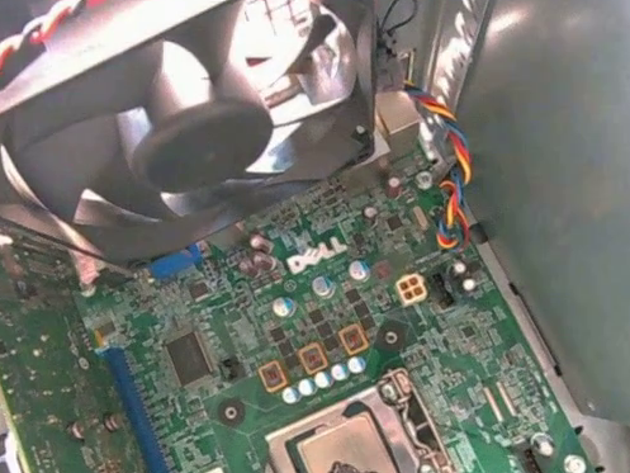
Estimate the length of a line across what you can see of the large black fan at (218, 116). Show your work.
Actual span ≈ 9.4 cm
Opposite edges: (13, 221), (373, 38)
Span in pixels = √((373 - 13)² + (221 - 38)²) = 404 px
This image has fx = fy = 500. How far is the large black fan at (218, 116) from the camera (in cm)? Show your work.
Depth = focal length × actual span / span in pixels = 500 × 9.4 / 404 = 11.6 cm
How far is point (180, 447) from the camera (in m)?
0.218
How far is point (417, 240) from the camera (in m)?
0.222
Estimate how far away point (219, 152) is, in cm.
13.0
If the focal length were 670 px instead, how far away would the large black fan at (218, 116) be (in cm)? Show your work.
Depth = focal length × actual span / span in pixels = 670 × 9.4 / 404 = 15.6 cm
